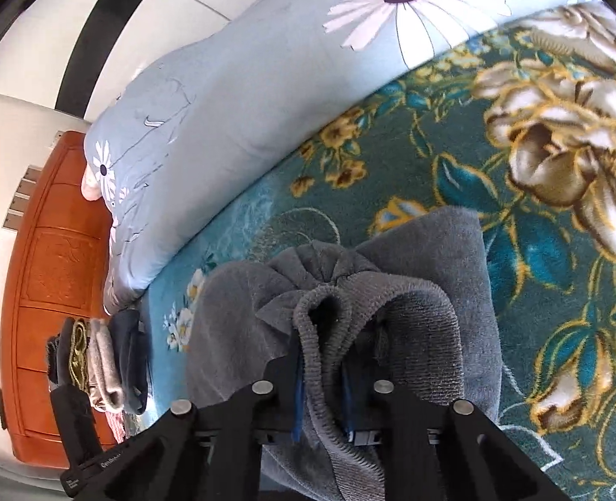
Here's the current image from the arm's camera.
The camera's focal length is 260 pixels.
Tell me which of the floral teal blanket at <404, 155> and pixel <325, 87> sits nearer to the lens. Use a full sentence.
Between the floral teal blanket at <404, 155> and pixel <325, 87>, the one more in the foreground is the floral teal blanket at <404, 155>.
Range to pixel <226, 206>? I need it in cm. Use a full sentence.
Looking through the camera, pixel <226, 206> is about 37.0 cm away.
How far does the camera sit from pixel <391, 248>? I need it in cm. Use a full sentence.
The range from the camera to pixel <391, 248> is 14.2 cm.
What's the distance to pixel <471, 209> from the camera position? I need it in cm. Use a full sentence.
Measured from the camera, pixel <471, 209> is 15.2 cm away.
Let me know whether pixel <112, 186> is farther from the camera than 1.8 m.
no
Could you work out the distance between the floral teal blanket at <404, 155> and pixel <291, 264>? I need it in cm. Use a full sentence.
distance from the floral teal blanket at <404, 155> to pixel <291, 264> is roughly 12.8 cm
